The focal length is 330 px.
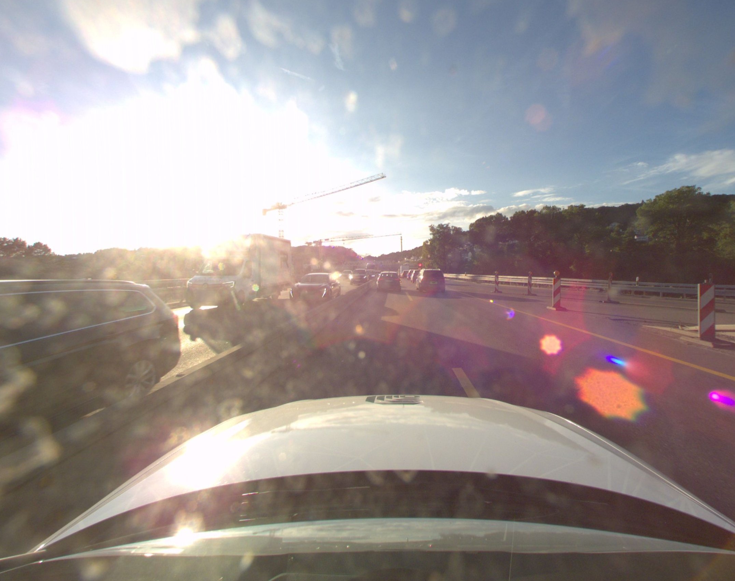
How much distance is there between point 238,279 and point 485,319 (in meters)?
10.1

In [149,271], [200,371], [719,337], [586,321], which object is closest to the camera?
[200,371]

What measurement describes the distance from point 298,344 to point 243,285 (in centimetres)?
888

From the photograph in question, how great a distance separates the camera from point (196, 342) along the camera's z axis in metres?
4.98

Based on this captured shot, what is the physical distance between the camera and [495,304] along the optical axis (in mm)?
14065

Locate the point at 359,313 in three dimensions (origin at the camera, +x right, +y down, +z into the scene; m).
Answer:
(-0.25, 0.79, 11.78)

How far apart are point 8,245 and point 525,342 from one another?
4651 inches

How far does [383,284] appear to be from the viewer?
22.0 meters

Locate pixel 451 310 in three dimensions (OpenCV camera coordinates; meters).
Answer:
(3.10, 0.70, 12.08)

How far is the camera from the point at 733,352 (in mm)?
5460

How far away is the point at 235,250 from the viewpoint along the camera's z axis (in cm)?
1537

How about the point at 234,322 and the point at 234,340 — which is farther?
the point at 234,322

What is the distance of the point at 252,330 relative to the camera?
8.79 meters

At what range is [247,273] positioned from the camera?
15132 millimetres

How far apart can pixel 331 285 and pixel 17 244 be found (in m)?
106

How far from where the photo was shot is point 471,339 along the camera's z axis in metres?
7.14

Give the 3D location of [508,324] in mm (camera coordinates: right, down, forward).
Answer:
(3805, 909, 8779)

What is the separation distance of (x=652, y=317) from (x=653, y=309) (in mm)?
3215

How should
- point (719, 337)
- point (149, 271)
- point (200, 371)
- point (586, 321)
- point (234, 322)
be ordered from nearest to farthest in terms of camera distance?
point (200, 371) → point (719, 337) → point (586, 321) → point (234, 322) → point (149, 271)

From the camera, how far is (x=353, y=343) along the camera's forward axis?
7.01 m

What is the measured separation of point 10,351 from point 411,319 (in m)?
8.34

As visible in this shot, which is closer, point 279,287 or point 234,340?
point 234,340

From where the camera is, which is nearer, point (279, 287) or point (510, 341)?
point (510, 341)
